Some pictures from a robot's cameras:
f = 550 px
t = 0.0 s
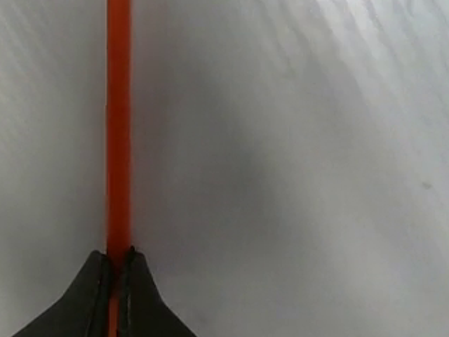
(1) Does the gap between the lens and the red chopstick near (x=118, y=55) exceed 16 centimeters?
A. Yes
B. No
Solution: B.
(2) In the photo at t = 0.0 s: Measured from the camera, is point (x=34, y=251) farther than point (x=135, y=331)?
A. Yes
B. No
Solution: A.
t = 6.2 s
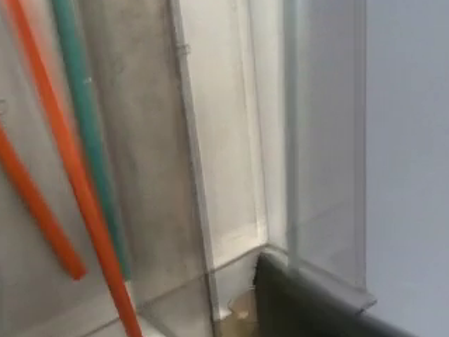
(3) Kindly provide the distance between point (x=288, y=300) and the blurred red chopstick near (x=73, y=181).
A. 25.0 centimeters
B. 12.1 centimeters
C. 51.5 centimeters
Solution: B.
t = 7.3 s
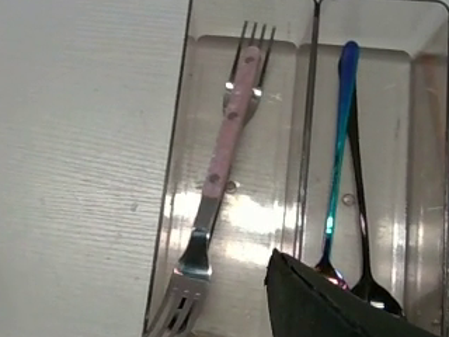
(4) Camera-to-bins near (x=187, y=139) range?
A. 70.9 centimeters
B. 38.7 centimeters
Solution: B.
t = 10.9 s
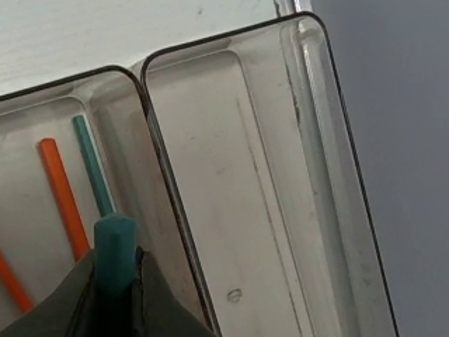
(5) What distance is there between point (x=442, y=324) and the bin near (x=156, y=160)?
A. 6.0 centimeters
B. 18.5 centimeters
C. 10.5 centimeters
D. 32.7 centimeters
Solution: B.
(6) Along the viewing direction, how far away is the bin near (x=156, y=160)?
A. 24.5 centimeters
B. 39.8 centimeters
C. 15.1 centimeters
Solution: A.
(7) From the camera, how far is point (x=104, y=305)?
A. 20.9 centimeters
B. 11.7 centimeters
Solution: B.
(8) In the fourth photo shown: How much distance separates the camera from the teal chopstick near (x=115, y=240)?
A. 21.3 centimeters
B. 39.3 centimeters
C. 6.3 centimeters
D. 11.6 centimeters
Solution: D.
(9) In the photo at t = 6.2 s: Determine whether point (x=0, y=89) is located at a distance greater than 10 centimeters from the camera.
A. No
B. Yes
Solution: B.
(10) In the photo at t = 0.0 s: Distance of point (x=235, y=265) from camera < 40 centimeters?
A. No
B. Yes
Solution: B.
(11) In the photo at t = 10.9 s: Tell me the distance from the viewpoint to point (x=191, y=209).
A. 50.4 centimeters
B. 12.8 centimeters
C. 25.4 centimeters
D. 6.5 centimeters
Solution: C.
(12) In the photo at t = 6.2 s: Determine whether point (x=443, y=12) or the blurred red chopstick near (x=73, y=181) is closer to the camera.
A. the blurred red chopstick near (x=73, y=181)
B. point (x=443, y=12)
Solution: A.
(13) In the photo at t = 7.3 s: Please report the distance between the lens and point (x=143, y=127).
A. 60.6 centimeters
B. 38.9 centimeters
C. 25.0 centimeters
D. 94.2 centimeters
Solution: B.
